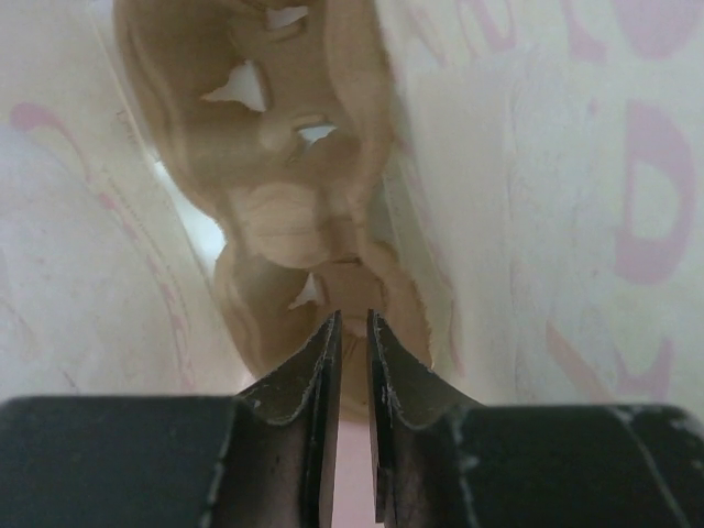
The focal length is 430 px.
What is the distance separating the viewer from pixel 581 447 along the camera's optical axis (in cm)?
3.1

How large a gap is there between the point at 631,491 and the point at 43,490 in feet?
0.133

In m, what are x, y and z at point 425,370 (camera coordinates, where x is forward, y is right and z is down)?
(0.093, 0.014, 0.023)

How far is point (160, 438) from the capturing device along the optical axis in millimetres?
32

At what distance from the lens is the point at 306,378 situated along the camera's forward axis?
88mm

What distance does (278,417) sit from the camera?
0.065 m

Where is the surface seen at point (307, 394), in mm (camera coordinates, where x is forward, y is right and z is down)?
(80, -9, 24)

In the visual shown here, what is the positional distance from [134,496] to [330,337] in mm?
88

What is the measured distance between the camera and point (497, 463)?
3.1 centimetres

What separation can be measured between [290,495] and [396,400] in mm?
24

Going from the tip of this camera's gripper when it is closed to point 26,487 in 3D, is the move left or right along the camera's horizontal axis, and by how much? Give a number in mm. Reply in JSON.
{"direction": "left", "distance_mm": 21}

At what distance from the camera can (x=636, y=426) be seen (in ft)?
0.105

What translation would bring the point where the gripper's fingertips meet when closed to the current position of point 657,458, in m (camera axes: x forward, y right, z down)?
(-0.119, 0.023, -0.005)

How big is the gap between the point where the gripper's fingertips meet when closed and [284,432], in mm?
103

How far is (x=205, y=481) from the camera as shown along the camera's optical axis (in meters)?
0.031

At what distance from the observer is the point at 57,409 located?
0.033m

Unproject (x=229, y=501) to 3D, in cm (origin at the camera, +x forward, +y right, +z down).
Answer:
(3.7, -1.1, 2.1)

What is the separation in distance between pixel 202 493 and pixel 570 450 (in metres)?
0.027

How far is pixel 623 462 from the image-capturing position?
3.0cm

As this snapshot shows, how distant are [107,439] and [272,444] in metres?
0.017
